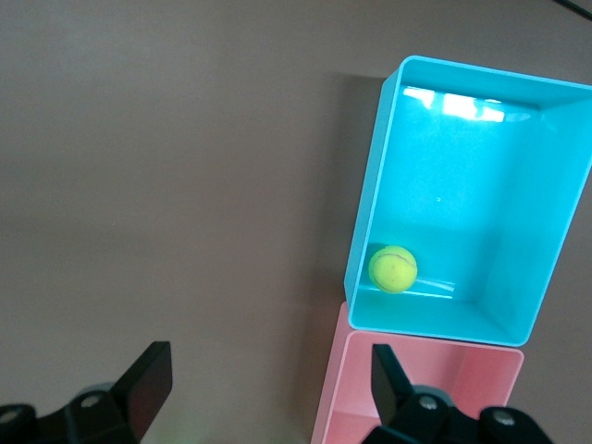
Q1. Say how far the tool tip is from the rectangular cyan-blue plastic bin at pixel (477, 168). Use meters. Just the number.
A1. 0.446

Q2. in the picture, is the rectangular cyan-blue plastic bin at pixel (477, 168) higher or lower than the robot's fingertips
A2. Higher.

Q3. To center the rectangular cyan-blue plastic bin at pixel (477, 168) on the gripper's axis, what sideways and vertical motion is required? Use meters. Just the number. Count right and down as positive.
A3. 0.265, -0.097

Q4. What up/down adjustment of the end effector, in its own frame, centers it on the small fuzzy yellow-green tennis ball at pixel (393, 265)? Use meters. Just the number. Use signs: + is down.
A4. 0.032

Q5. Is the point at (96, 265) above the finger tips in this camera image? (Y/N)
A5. Y.

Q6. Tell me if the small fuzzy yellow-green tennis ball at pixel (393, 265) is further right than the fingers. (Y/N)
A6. Y.

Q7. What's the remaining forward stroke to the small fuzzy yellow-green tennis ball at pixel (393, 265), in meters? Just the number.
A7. 0.305

